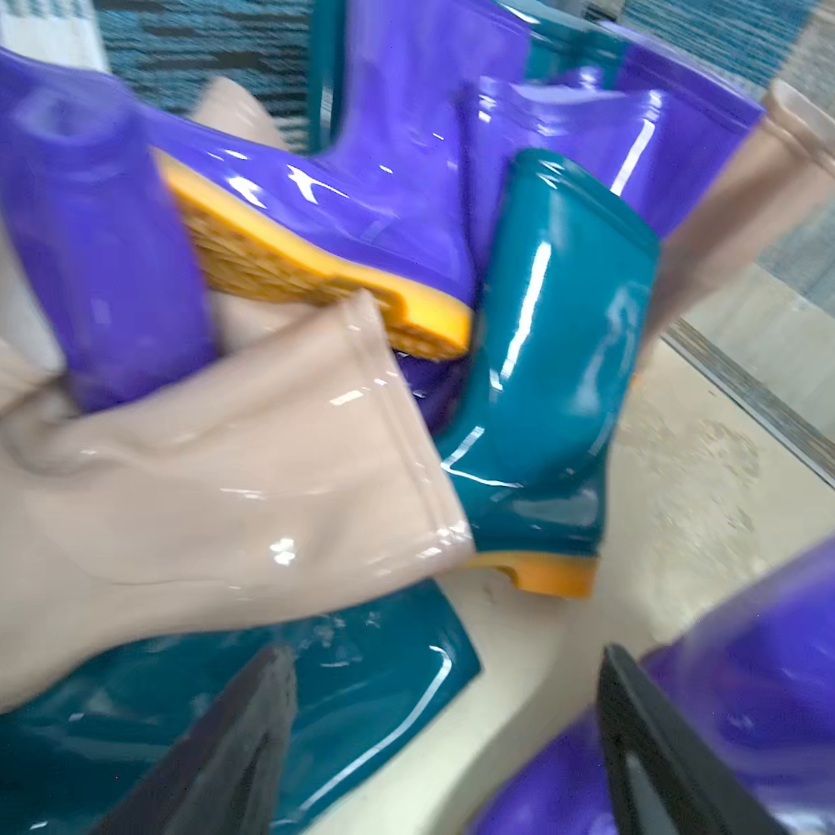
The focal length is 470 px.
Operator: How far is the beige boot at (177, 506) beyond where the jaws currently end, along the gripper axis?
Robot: In the gripper's forward direction, the gap from the tips to the beige boot at (177, 506) measures 0.134 m.
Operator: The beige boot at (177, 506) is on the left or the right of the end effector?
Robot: To center on the beige boot at (177, 506), the arm must translate left.
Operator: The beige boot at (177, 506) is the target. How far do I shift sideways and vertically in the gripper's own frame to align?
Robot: In the gripper frame, pointing the fingers straight at the beige boot at (177, 506) calls for a shift of 0.141 m to the left and 0.067 m down.
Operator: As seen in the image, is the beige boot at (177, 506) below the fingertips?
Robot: No.
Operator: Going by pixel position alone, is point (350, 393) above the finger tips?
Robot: Yes.
